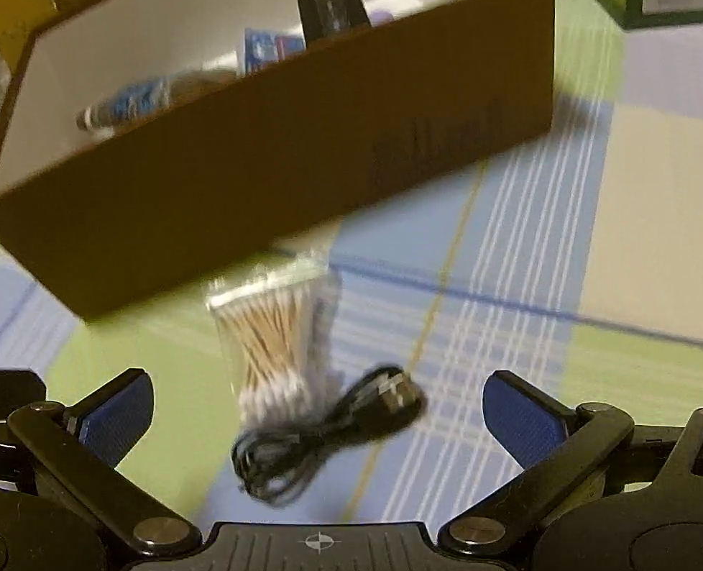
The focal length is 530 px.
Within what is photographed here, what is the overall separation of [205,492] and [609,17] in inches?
18.07

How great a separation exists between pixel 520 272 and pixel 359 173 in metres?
0.10

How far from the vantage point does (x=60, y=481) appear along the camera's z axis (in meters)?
0.07

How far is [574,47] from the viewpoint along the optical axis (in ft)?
1.20

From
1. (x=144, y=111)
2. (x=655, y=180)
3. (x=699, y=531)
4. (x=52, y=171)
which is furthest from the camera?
(x=144, y=111)

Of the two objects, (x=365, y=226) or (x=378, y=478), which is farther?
(x=365, y=226)

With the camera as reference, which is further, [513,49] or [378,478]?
[513,49]

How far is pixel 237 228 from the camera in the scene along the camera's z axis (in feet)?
0.99

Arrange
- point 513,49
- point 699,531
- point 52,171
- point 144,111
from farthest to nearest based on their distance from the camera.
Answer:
1. point 144,111
2. point 513,49
3. point 52,171
4. point 699,531

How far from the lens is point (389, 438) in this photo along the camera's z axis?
24.7 cm

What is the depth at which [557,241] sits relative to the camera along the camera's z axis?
283 millimetres

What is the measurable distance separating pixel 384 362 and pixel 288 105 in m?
0.14

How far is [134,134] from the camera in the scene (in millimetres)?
232

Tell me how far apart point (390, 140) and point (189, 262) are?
0.14m

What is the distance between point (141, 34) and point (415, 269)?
321mm

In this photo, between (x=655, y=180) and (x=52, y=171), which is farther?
(x=655, y=180)

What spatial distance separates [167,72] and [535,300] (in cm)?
37.7

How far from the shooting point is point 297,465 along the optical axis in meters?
0.24

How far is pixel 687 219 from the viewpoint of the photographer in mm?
268

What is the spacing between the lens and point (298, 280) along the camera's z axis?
0.29 metres

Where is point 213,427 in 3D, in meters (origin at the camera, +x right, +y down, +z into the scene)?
(-0.071, 0.075, 0.268)

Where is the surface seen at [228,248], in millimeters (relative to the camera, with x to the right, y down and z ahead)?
(-73, -22, 314)

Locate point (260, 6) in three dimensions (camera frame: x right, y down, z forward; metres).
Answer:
(-0.079, -0.246, 0.427)
